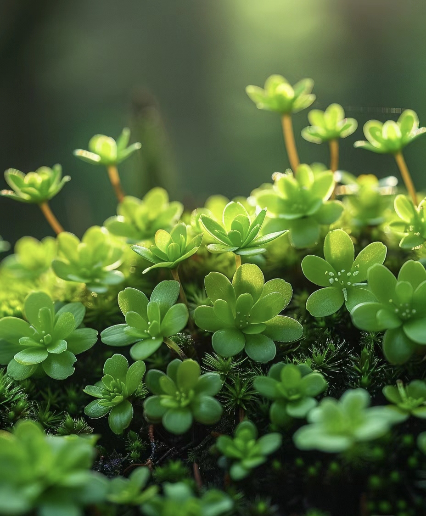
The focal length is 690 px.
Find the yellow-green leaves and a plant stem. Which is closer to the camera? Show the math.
Yellow-green leaves: pixel (339, 273), depth ≈ 10.3 cm
Plant stem: pixel (289, 141), depth ≈ 13.4 cm
Compare the depths: 10.3 < 13.4
Answer: yellow-green leaves
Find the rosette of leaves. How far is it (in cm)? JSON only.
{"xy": [247, 313], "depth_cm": 9.9}
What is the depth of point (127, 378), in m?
0.098
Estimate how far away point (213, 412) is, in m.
0.091
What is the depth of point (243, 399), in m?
0.100
